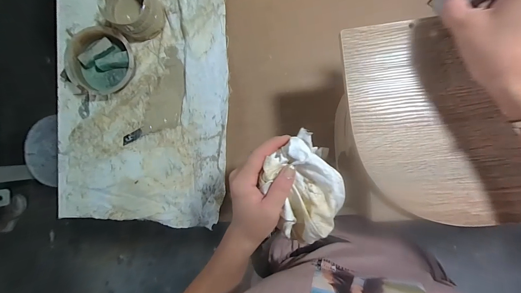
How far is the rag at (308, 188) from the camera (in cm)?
31.7
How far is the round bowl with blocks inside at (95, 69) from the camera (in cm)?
52.8
